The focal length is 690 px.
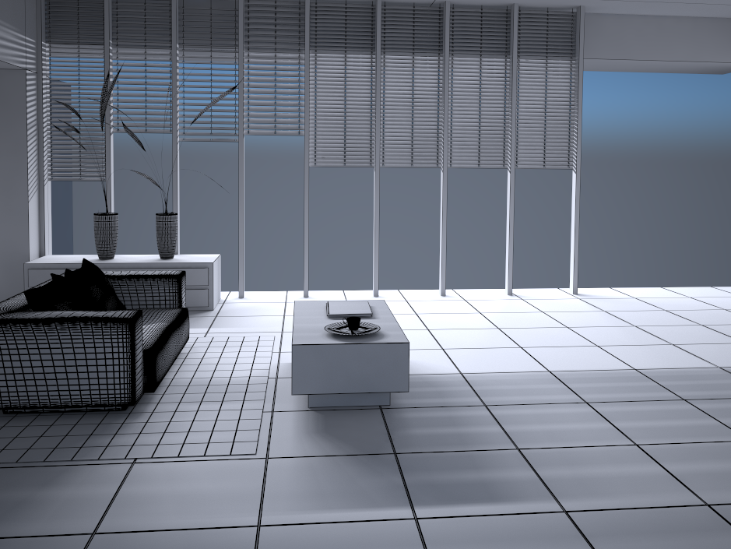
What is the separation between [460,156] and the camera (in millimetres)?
7152

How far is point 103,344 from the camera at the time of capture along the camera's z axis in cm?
371

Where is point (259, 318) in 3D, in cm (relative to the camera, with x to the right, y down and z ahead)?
(-93, 38, 615)

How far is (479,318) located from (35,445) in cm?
385

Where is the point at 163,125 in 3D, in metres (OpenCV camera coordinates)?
(-2.04, -1.50, 6.84)

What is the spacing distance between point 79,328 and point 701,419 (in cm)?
338

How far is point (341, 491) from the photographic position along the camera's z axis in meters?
3.00

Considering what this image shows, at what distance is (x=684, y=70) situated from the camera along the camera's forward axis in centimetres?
812

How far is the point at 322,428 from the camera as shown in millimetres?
3677

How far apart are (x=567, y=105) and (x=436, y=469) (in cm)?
512

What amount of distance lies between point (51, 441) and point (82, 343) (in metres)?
0.50

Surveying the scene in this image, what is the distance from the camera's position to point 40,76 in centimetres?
654

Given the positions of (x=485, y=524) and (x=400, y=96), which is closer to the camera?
(x=485, y=524)

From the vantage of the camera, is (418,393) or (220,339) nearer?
(418,393)

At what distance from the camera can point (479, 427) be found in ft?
12.2

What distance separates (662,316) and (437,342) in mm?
2377

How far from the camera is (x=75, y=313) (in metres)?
3.76

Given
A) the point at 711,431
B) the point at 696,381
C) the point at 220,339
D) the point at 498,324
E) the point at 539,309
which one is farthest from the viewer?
the point at 539,309

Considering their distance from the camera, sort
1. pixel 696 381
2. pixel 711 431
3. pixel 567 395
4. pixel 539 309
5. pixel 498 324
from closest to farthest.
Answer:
pixel 711 431, pixel 567 395, pixel 696 381, pixel 498 324, pixel 539 309

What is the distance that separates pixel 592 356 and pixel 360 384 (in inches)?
80.0

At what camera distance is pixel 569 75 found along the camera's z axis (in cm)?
711

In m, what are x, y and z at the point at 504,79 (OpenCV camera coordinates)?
(1.48, -2.06, 7.07)

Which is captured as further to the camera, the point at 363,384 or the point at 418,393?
the point at 418,393
